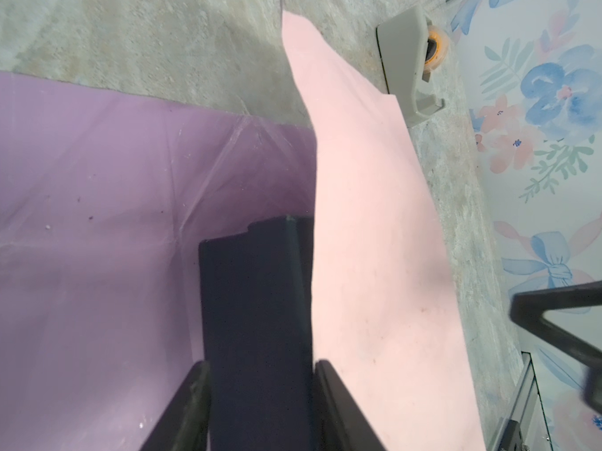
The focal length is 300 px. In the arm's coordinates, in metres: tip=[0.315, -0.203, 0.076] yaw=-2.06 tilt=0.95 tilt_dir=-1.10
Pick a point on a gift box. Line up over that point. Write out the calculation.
Gift box: pixel (256, 323)
Where the gripper would land: (173, 347)
Error right in the image ≈ 0.009 m
Error up in the image ≈ 0.013 m
Image right, in the arm's axes = (cos(yaw), sin(yaw)) = (cos(-2.06), sin(-2.06)) = (-0.470, -0.883)
Image up, in the arm's axes = (-sin(yaw), cos(yaw)) = (0.883, -0.470)
Move = error right * image right + error up * image up = 0.009 * (-0.470, -0.883) + 0.013 * (0.883, -0.470) = (0.007, -0.014) m
Goal = tip + move = (0.315, -0.203) + (0.007, -0.014) = (0.322, -0.217) m
Distance to move = sqrt(0.007^2 + (-0.014)^2) = 0.016 m
Already lined up (within 0.02 m)? 0.016 < 0.02, so yes
